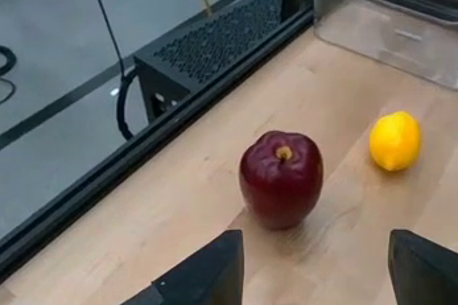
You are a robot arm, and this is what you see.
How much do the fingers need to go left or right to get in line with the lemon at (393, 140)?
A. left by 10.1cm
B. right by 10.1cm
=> B
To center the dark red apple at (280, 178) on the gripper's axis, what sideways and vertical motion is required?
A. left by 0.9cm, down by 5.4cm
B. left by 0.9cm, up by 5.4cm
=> A
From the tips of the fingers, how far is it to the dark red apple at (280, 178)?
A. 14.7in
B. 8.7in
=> B
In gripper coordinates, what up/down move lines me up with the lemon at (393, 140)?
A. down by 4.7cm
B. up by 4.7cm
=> A
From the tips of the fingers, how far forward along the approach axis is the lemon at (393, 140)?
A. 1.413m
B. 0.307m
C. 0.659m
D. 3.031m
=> B
